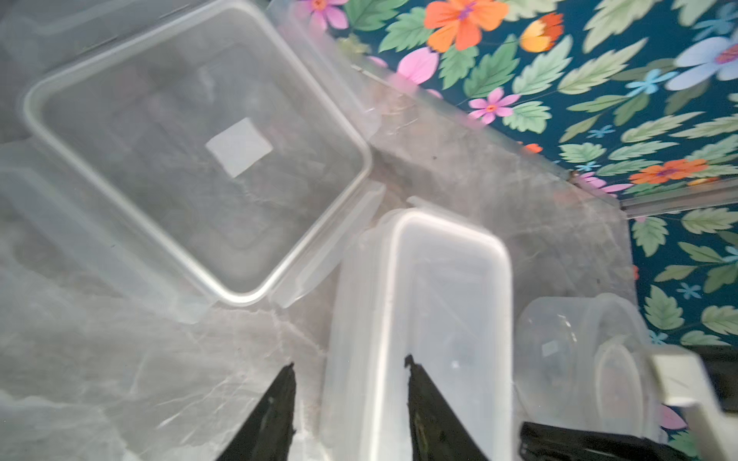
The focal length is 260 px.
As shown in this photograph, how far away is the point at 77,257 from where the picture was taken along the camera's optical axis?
146mm

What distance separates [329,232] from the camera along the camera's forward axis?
219 mm

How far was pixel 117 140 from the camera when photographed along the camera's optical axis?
0.162 meters

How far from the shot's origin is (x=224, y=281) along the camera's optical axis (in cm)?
17.8

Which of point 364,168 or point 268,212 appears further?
point 364,168

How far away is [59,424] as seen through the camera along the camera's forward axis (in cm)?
13.4

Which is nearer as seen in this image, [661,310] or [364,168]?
[364,168]

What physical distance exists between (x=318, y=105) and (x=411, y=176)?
0.112m

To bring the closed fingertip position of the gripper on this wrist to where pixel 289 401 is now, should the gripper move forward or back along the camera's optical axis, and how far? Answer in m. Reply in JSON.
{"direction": "back", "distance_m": 0.017}

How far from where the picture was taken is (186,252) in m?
0.170

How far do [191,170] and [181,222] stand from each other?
0.035 m

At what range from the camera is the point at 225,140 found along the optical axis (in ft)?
0.627

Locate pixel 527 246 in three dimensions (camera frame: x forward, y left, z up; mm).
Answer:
(350, -233, -18)

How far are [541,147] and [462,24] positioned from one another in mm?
258

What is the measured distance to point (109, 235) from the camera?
0.505ft

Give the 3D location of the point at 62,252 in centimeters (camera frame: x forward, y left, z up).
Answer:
(14.4, 16.5, -1.1)

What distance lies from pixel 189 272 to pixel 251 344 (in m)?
0.061

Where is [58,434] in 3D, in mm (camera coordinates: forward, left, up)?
(134, 156, -99)

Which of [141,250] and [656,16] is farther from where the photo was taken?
[656,16]

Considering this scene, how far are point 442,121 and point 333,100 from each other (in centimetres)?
14.1

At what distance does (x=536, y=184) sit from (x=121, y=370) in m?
0.484

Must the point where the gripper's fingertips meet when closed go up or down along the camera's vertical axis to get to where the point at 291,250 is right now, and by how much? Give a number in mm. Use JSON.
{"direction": "up", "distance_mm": 37}

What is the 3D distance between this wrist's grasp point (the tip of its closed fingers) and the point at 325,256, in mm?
125

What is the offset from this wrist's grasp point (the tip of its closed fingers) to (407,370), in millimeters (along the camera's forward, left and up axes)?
(68, -32, -31)

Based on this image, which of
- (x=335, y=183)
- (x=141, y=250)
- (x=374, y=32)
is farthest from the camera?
(x=374, y=32)

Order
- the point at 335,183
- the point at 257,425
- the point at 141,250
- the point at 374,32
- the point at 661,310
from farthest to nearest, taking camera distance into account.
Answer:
the point at 661,310
the point at 374,32
the point at 335,183
the point at 141,250
the point at 257,425

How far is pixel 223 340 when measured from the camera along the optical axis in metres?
0.173
